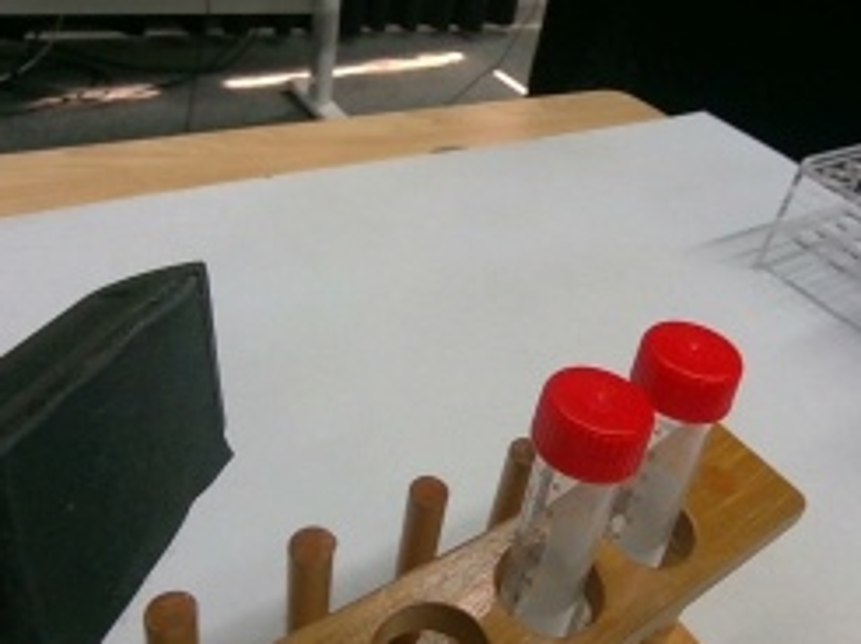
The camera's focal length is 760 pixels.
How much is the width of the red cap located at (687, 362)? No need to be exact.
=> 0.02 m, roughly.
